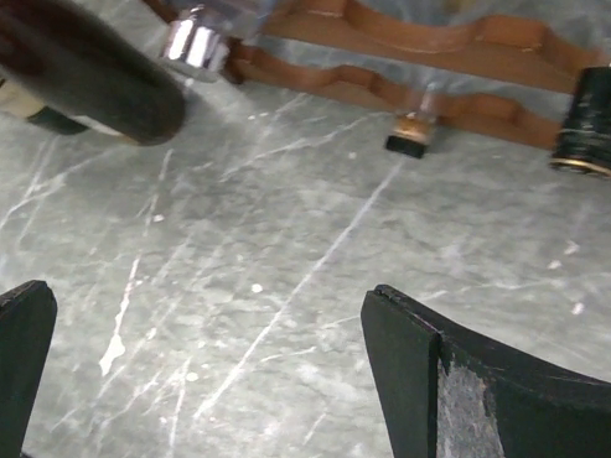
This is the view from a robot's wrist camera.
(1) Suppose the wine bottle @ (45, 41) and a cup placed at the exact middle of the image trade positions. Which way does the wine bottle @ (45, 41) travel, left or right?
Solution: Right
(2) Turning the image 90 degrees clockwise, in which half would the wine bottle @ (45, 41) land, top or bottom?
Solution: Top
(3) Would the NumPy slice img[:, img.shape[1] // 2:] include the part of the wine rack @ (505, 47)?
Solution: Yes
